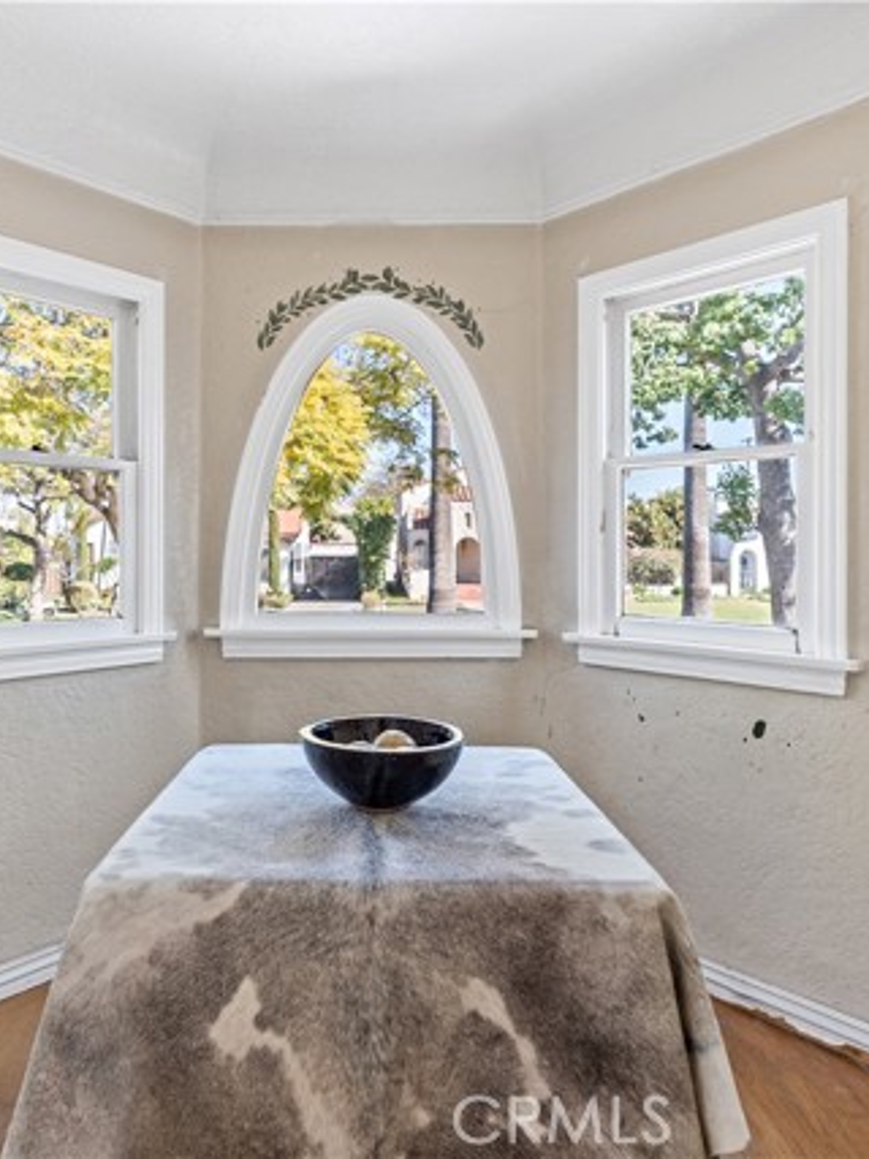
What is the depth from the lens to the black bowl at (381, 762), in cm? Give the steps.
Edges: (301, 748), (464, 748)
Actual span parallel to the image plane ≈ 30.2 cm
Span in the image = 464 - 301 = 163 px
Focal length ≈ 800 px
Depth = focal length * actual span / span in the image = 800 * 30.2 / 163 = 148.2 cm
